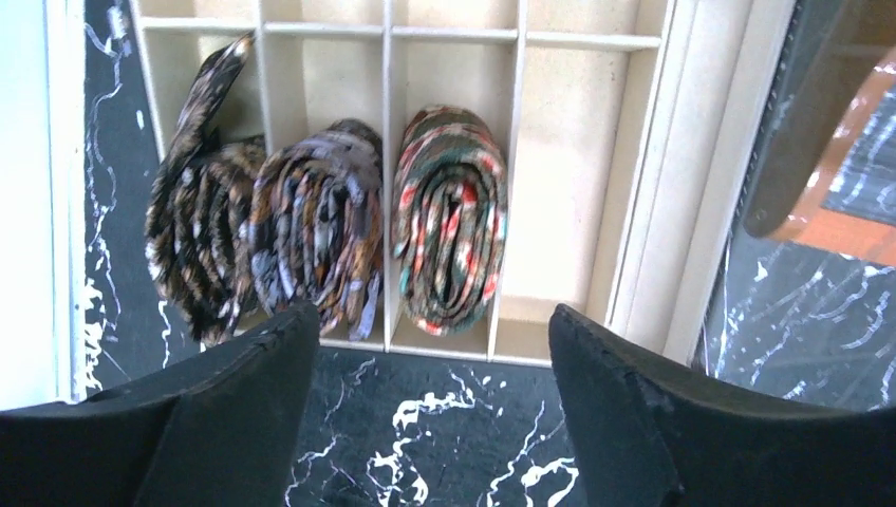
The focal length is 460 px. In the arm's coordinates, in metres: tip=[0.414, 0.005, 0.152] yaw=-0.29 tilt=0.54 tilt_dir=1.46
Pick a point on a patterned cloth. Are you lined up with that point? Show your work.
Patterned cloth: pixel (449, 195)
Spot straight below the gripper: (450, 246)
Gap right in the image ≈ 0.000 m
Gap up in the image ≈ 0.025 m
Image right, in the arm's axes = (cos(yaw), sin(yaw)) = (cos(-0.29), sin(-0.29)) = (0.958, -0.286)
Image up, in the arm's axes = (-sin(yaw), cos(yaw)) = (0.286, 0.958)
Move = gap right × image right + gap up × image up = 0.000 × (0.958, -0.286) + 0.025 × (0.286, 0.958) = (0.007, 0.024) m
Goal = tip + move = (0.414, 0.005) + (0.007, 0.024) = (0.421, 0.029) m
Distance to move = √(0.007² + 0.024²) = 0.025 m
Lined up (within 0.02 m)? 0.025 ≥ 0.02, so no
